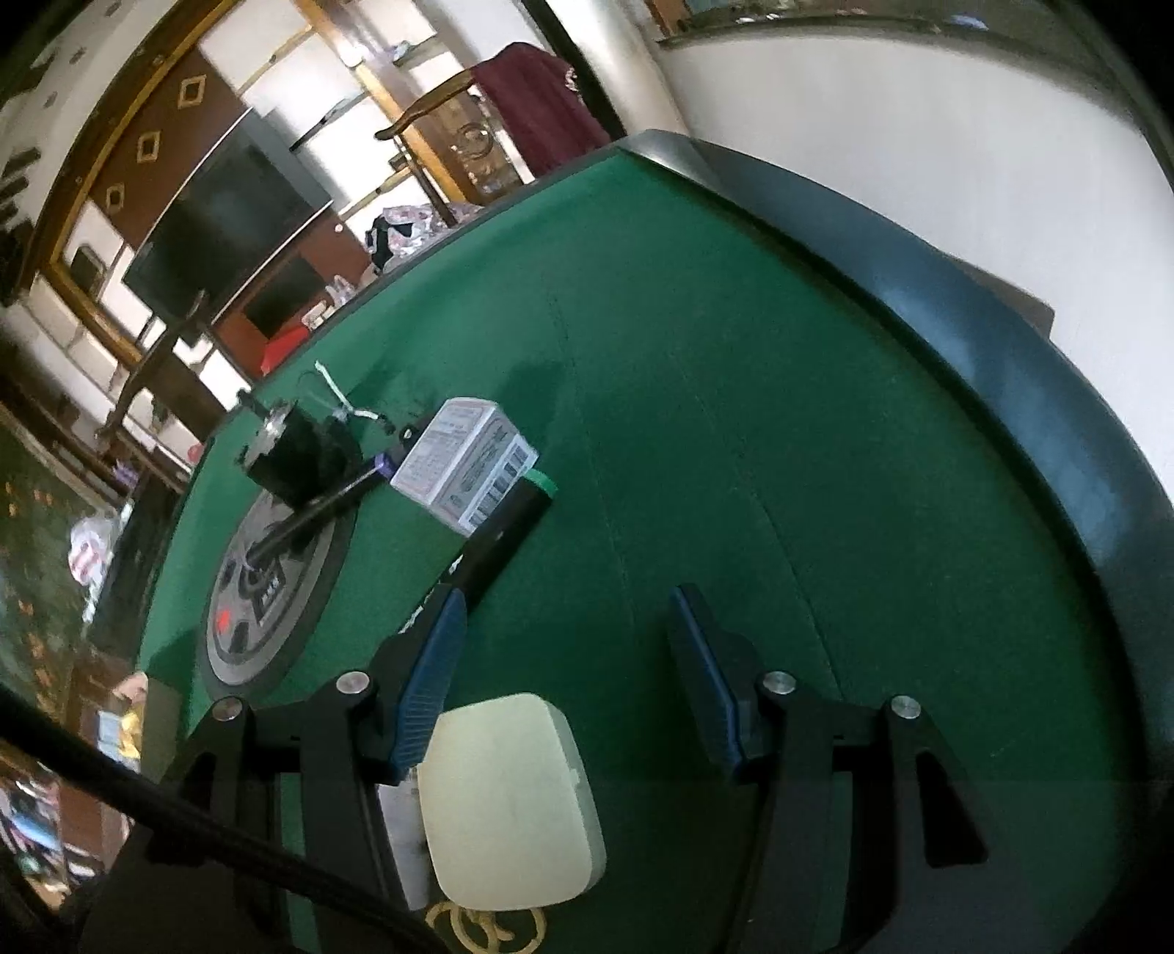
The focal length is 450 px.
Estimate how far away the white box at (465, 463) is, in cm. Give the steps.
Real span ≈ 4.7 cm
Opposite edges: (430, 511), (503, 414)
Span in pixels = √((503 - 430)² + (511 - 414)²) = 121 px
Depth = focal length × real span / span in pixels = 450 × 4.7 / 121 = 17.5 cm
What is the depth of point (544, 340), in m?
0.25
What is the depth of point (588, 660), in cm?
13.4
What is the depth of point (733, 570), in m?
0.13
